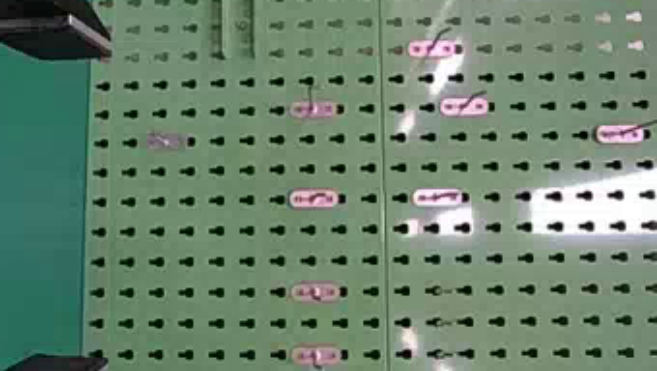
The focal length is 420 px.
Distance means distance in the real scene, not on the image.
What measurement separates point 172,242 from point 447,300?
486 millimetres

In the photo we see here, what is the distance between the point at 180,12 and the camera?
2.552 feet

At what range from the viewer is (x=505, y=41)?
30.54 inches

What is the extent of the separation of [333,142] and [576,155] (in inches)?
16.79

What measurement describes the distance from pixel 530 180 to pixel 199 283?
1.975 feet

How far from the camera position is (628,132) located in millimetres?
757

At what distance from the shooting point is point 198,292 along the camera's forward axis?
706 mm

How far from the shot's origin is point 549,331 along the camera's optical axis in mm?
710

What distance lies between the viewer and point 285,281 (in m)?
0.710

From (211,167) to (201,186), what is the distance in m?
0.038

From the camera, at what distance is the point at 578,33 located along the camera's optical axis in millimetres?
779

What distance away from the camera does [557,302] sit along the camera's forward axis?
714 millimetres

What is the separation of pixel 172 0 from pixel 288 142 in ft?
1.143

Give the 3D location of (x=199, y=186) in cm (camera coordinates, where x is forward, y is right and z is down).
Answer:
(73.3, -22.9, 0.2)

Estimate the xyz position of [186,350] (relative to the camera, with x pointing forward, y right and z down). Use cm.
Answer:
(70.1, -24.8, 28.8)

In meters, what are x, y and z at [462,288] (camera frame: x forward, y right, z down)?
(0.732, 0.234, 0.182)

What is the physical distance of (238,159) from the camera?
741 millimetres

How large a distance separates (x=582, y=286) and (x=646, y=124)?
30.7 centimetres
